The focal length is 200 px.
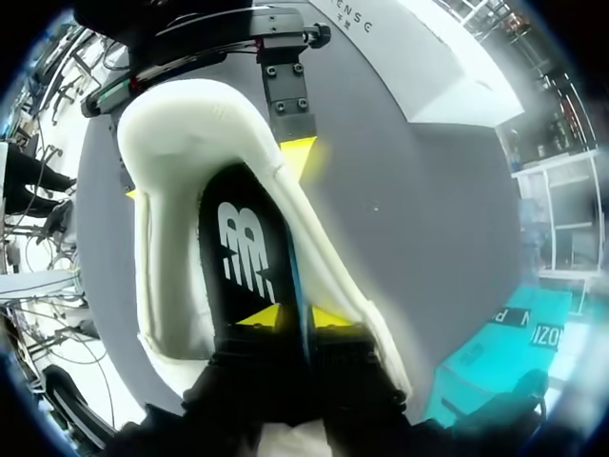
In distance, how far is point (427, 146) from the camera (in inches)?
7.00

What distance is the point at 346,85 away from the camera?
0.169m

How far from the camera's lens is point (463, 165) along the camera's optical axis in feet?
0.610

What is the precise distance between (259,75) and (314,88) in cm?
5.9

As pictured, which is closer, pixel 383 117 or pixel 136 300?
pixel 136 300

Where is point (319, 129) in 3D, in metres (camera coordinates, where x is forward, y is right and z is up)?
(0.162, 0.019, 0.091)

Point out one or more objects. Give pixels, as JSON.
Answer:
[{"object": "shoe", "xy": [158, 200]}, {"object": "black insole", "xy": [243, 257]}]

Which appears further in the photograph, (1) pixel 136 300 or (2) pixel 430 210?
(2) pixel 430 210

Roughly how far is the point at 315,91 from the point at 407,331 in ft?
0.845

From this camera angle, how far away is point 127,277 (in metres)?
0.134

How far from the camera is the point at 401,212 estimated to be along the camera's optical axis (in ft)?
0.549

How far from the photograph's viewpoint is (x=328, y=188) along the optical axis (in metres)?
0.160

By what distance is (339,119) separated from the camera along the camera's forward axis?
0.165 metres

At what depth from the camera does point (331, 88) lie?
0.167 metres

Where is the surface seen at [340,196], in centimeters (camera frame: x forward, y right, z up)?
(16.1, 3.4, 2.8)

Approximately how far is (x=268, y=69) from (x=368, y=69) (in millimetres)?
182

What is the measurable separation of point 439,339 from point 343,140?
0.245m
